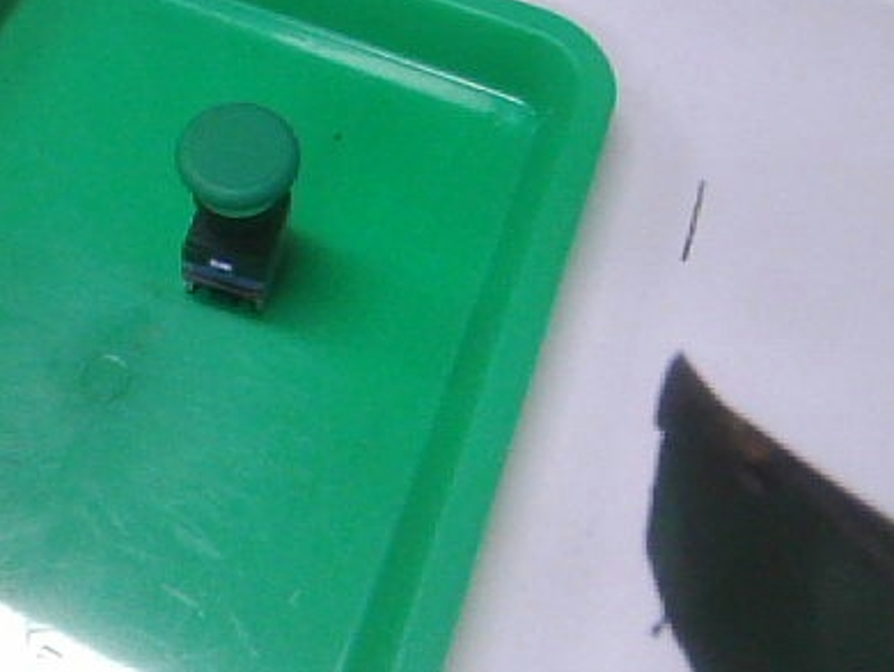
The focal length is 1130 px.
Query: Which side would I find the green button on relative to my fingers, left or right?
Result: left
